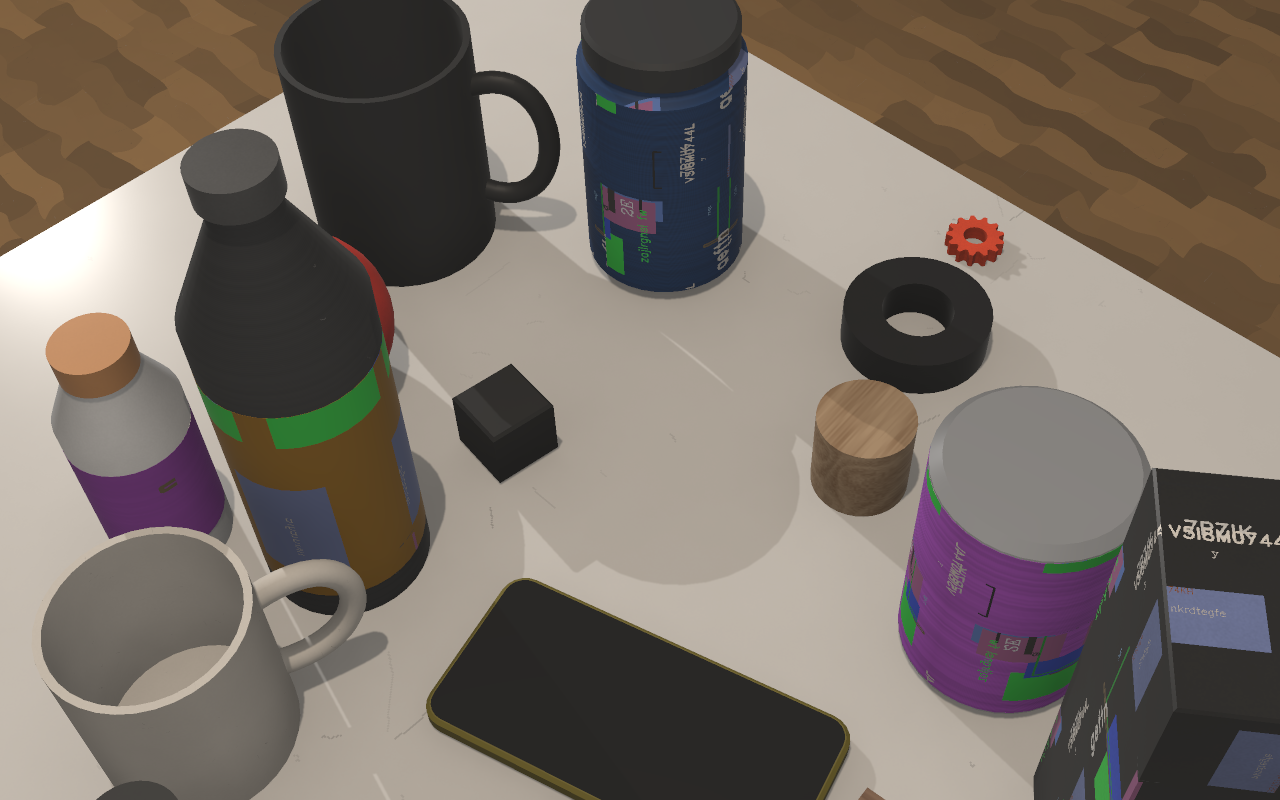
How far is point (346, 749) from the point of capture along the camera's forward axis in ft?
1.868

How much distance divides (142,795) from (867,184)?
466 millimetres

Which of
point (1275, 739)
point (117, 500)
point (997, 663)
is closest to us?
point (1275, 739)

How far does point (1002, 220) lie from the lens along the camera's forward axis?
739 millimetres

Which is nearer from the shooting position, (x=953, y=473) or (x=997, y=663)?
(x=953, y=473)

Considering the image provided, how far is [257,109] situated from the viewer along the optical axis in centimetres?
80.8

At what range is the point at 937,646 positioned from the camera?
554 millimetres

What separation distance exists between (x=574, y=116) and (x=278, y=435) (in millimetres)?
335

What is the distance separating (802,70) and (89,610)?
156.7 cm

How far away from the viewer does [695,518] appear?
2.073ft

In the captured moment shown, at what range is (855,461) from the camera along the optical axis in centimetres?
60.2

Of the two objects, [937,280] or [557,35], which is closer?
[937,280]

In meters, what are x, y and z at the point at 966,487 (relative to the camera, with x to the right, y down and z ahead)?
(0.108, 0.029, 0.503)

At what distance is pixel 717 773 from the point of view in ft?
1.804

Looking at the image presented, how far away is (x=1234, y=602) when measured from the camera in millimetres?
381

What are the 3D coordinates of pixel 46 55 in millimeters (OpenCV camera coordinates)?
(-794, -461, 2036)

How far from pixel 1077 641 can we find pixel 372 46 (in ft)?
1.364

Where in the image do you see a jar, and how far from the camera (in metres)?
(663, 138), 0.635 metres
